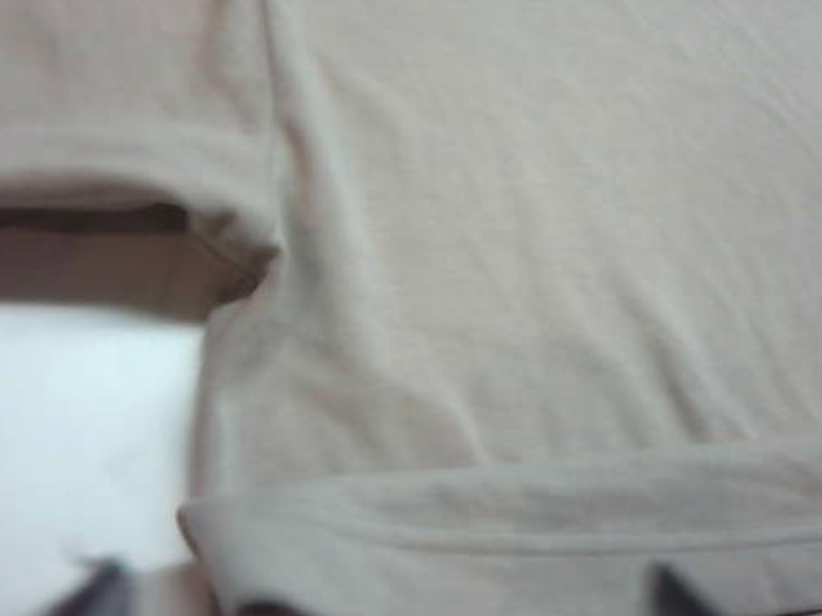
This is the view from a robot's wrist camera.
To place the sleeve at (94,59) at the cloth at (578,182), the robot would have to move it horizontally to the right in the image.
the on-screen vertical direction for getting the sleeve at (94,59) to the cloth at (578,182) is down
